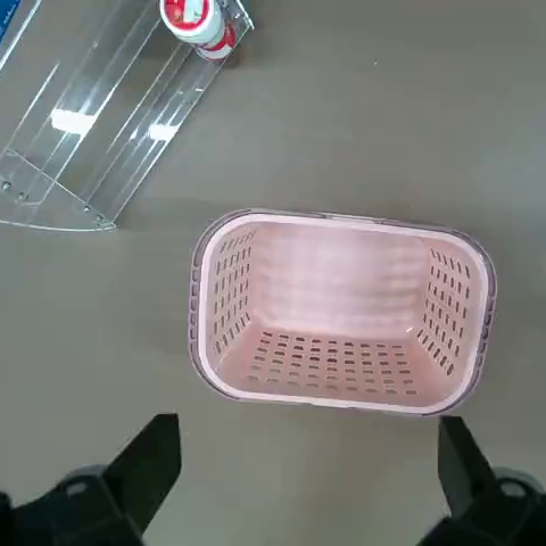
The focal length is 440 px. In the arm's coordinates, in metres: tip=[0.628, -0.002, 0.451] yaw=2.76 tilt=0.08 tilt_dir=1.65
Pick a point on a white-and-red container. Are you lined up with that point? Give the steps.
White-and-red container: at (195, 22)
Spot straight below the gripper: (323, 252)
Offset right in the picture ≈ -0.123 m
Offset up in the picture ≈ 0.244 m
Picture right, in the arm's axes = (cos(yaw), sin(yaw)) = (cos(2.76), sin(2.76)) = (-0.928, 0.372)
Picture up, in the arm's axes = (-sin(yaw), cos(yaw)) = (-0.372, -0.928)
Move = offset right × picture right + offset up × picture up = -0.123 × (-0.928, 0.372) + 0.244 × (-0.372, -0.928) = (0.023, -0.272) m
New position = tip + move = (0.628, -0.002) + (0.023, -0.272) = (0.651, -0.274) m
Length of the move = √(0.023² + (-0.272)²) = 0.273 m
Lined up (within 0.02 m)? 0.273 ≥ 0.02, so no
